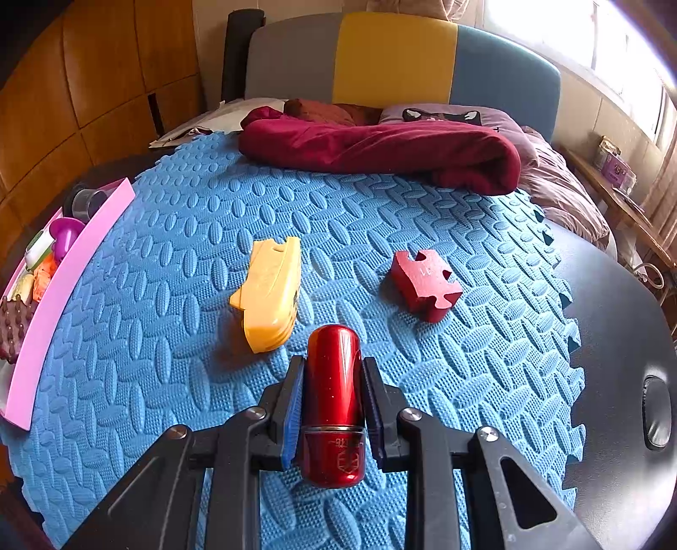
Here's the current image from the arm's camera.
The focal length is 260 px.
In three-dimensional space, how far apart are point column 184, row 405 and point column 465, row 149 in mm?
292 millimeters
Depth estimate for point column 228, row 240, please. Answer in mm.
188 millimeters
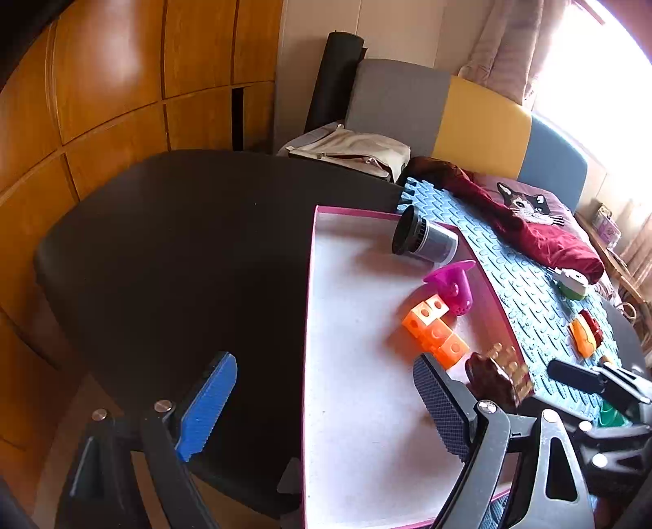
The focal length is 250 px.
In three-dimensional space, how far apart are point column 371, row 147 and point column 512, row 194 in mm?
528 millimeters
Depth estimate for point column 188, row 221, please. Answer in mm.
321 millimeters
